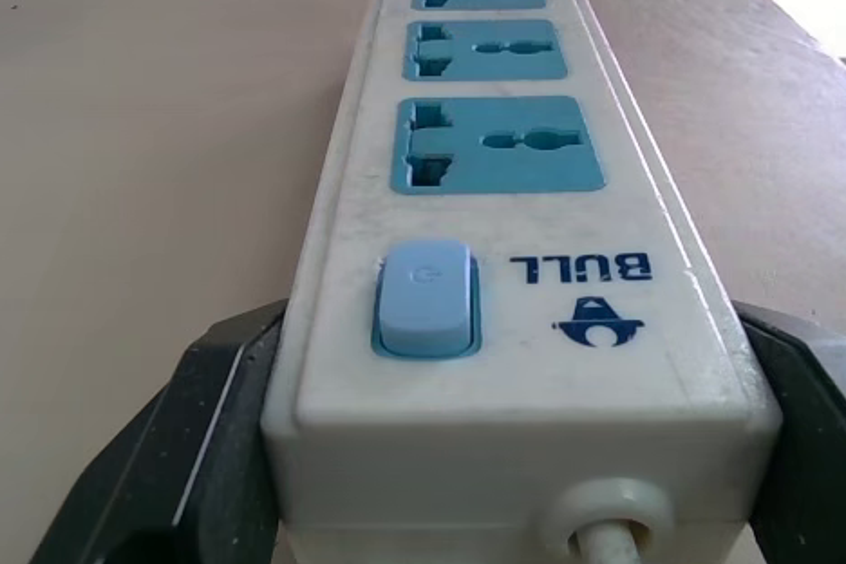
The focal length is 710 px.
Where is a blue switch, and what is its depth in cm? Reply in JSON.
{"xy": [423, 322], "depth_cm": 8.1}
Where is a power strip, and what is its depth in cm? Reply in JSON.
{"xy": [516, 367], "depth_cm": 7.9}
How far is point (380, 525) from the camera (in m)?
0.085
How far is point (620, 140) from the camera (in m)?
0.119
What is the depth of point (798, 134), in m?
0.213
